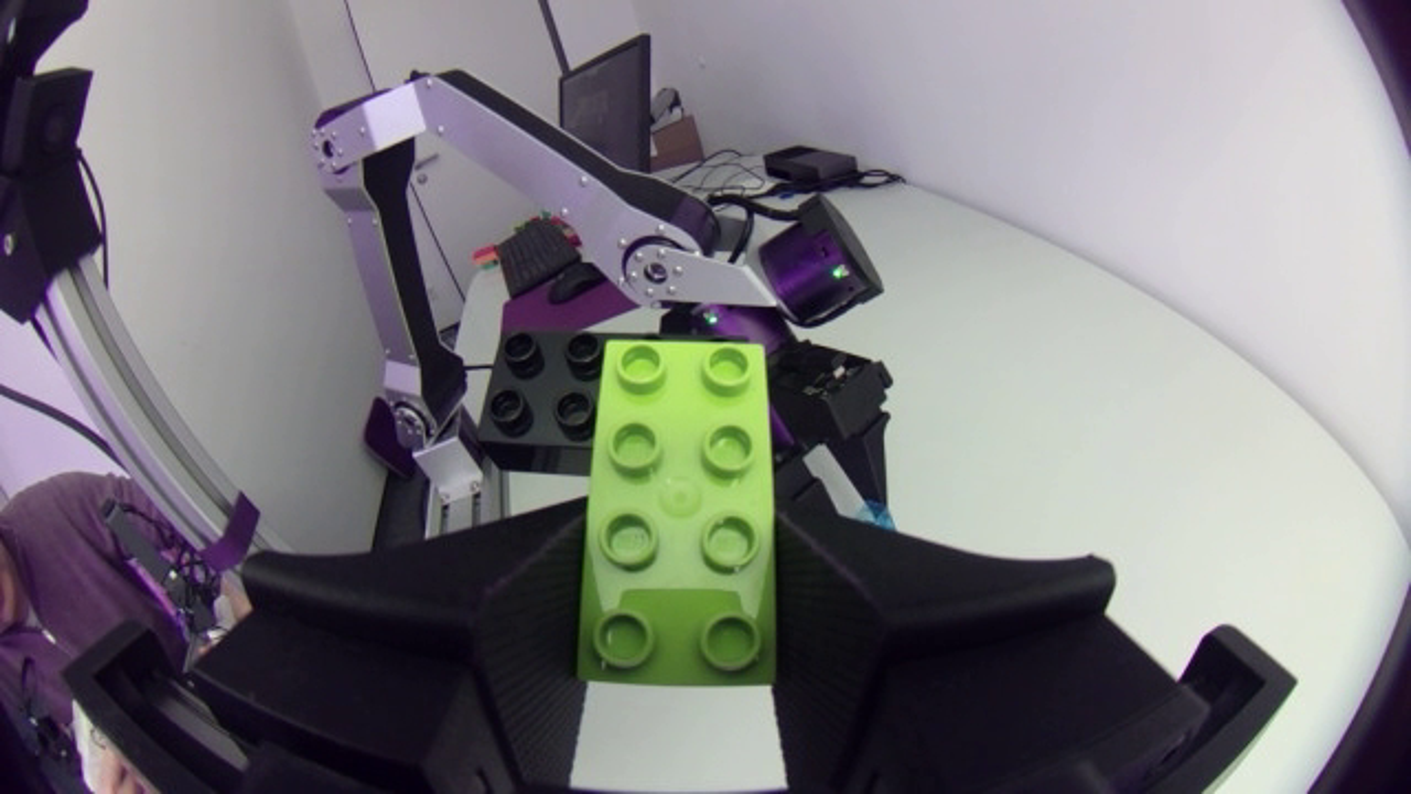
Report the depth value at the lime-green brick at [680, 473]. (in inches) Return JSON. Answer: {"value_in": 3.6}
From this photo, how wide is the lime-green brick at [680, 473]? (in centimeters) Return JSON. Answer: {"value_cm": 3.4}
